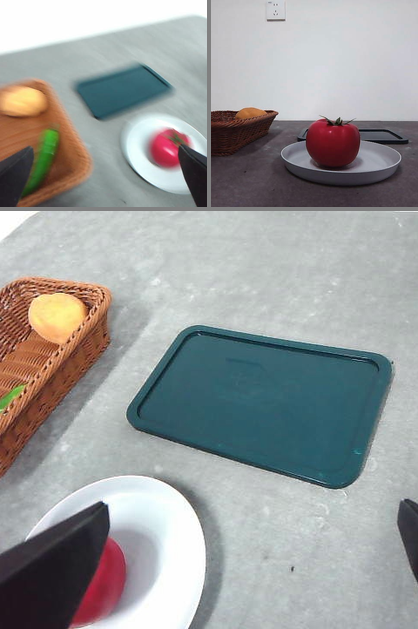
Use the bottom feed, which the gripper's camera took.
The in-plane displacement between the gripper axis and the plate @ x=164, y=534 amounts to 3.2 in to the left and 6.0 in down.
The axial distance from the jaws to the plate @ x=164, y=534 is 7.4 in.
